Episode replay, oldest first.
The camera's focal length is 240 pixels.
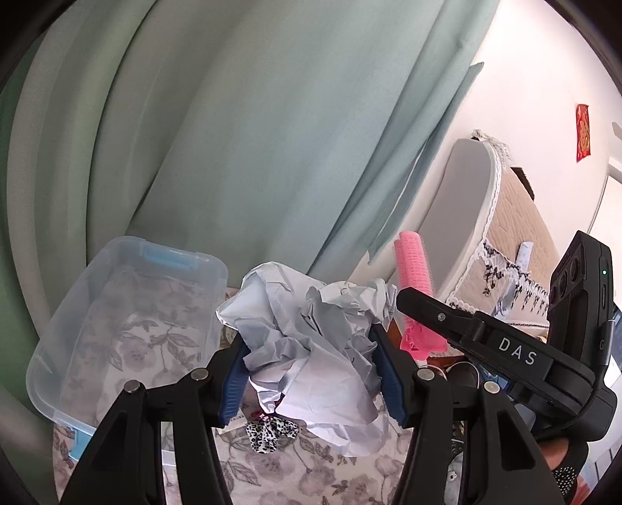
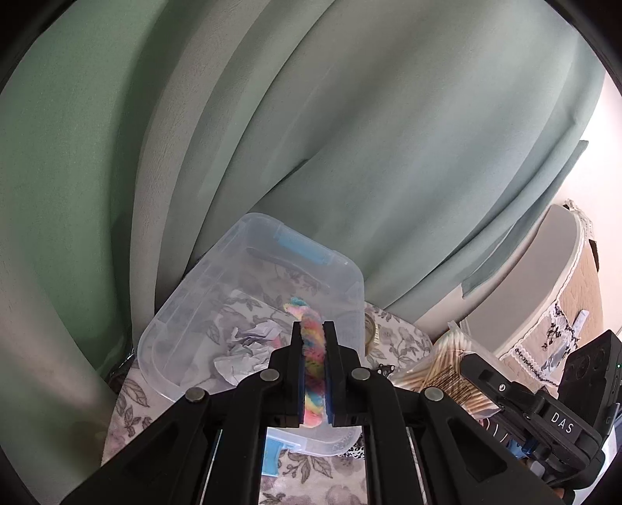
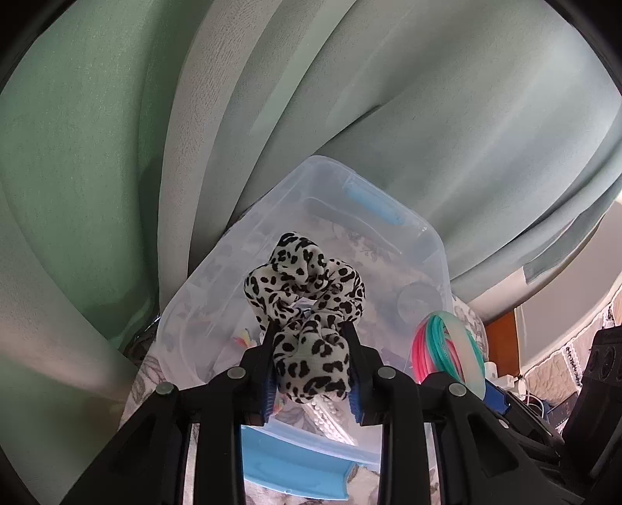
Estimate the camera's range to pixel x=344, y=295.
12.5 cm

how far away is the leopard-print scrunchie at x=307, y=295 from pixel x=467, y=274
49.1 cm

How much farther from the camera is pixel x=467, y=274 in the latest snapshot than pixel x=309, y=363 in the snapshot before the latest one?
36.3 cm

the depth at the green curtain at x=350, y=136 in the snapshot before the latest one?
32.2 cm

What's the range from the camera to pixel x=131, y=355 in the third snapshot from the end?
30.5 cm

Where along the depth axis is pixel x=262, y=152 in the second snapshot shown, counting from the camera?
33.9 cm

